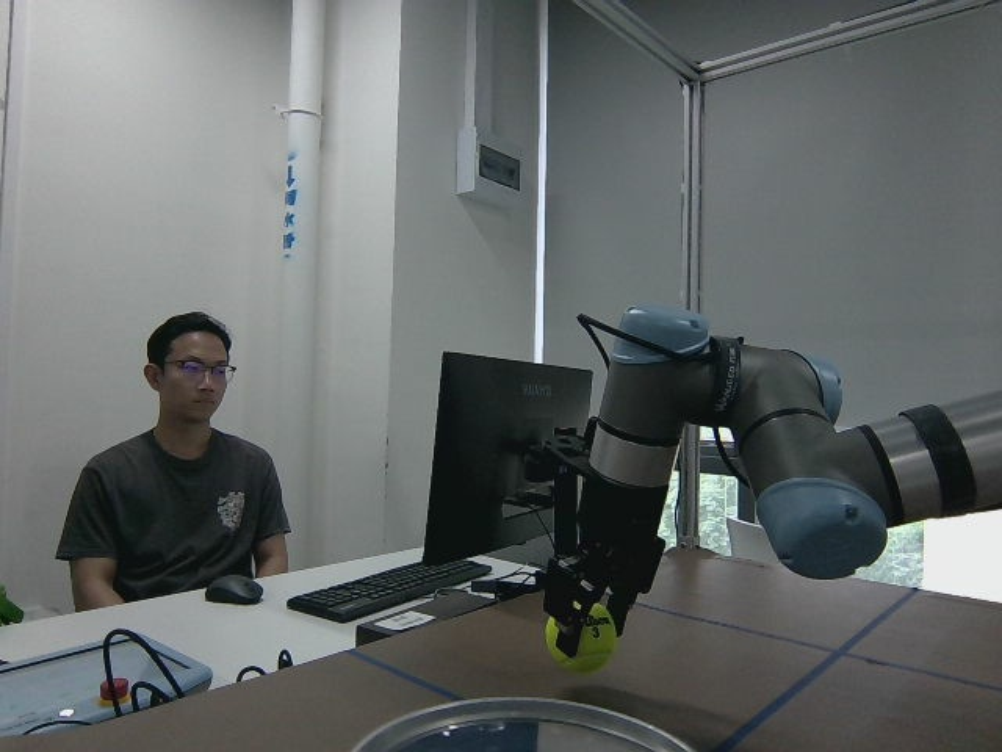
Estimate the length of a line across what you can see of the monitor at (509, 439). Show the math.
True size ≈ 31.3 cm
Opposite edges: (499, 549), (518, 360)
Size in pixels = √((518 - 499)² + (549 - 360)²) = 190 px
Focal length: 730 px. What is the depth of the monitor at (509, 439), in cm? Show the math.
Distance from the camera = focal length × true size / size in pixels = 730 × 31.3 / 190 = 120.3 cm
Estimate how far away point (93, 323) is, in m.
2.270
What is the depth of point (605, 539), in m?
0.640
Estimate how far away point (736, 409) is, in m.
0.610
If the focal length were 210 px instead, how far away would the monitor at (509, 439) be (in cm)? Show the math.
Distance from the camera = focal length × true size / size in pixels = 210 × 31.3 / 190 = 34.6 cm
